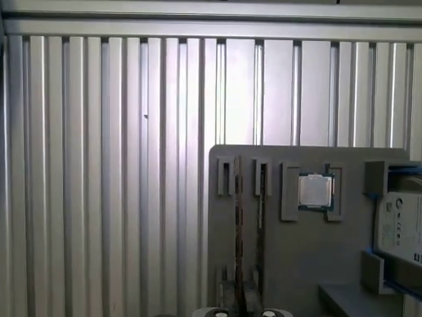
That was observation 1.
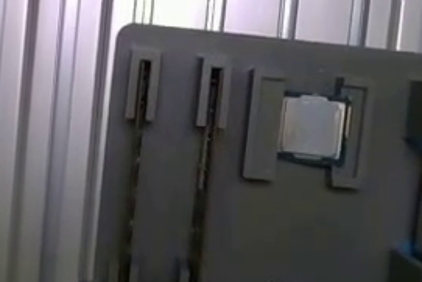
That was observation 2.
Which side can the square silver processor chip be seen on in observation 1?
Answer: Right.
